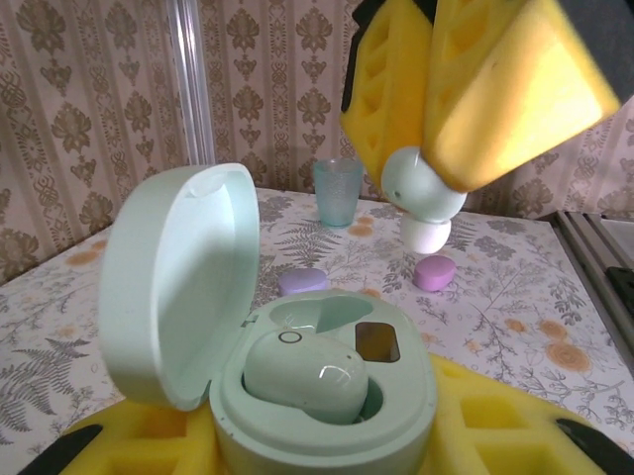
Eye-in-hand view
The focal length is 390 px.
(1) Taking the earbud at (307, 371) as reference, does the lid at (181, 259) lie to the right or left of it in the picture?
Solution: Left
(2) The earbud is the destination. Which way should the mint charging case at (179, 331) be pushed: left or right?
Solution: Right
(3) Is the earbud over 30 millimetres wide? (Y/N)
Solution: N
